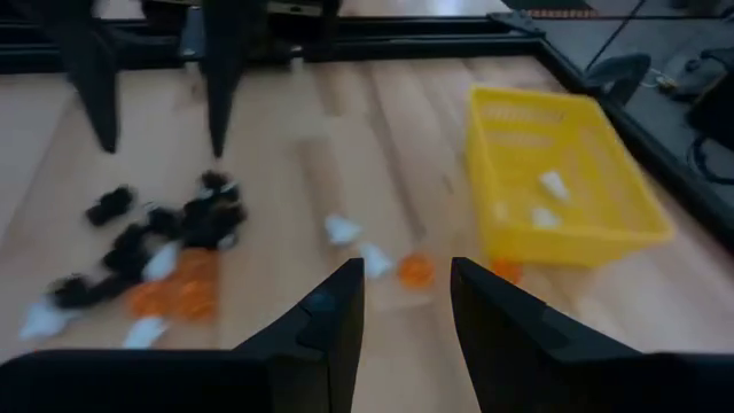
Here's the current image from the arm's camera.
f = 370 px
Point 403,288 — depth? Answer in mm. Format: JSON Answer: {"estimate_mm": 252}
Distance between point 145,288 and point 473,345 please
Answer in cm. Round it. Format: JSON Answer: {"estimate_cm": 21}
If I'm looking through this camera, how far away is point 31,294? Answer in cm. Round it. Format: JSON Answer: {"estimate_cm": 22}
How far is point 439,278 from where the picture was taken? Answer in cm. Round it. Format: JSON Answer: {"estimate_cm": 26}
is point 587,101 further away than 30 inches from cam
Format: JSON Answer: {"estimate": false}
